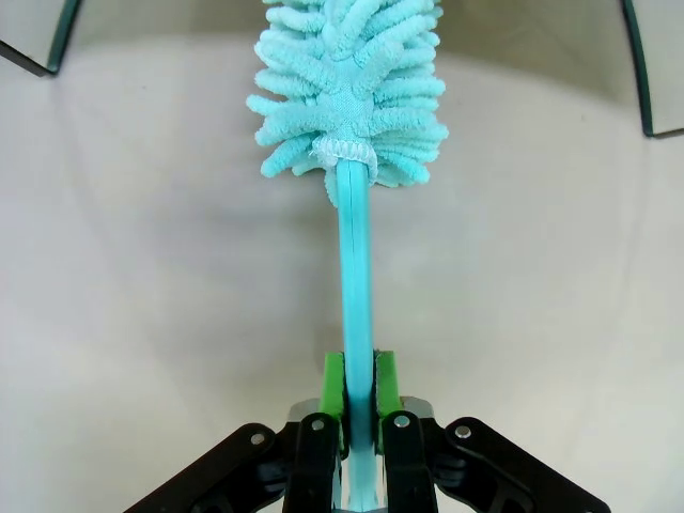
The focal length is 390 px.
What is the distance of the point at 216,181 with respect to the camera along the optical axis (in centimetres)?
18.3

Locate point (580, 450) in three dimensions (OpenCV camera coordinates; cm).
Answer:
(17.1, 13.7, 22.5)

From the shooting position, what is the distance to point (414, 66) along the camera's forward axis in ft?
0.426

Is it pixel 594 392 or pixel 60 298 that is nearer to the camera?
pixel 60 298

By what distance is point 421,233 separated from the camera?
19.7 centimetres

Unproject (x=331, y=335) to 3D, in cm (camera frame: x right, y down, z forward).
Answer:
(-0.8, 3.7, 19.6)

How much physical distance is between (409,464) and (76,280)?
0.192 meters

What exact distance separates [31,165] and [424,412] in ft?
0.786

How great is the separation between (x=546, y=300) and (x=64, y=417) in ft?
0.996

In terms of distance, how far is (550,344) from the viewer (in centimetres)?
21.2

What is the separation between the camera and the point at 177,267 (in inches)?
7.24

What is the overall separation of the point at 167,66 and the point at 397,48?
13.0 centimetres

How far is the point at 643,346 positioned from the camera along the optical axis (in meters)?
0.224

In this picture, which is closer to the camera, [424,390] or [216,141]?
[216,141]

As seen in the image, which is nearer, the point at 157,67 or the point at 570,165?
the point at 157,67

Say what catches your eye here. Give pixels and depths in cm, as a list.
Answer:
- teal duster [352,96]: 12.5 cm

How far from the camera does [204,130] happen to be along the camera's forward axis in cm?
18.0

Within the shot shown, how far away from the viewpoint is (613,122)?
0.206 metres
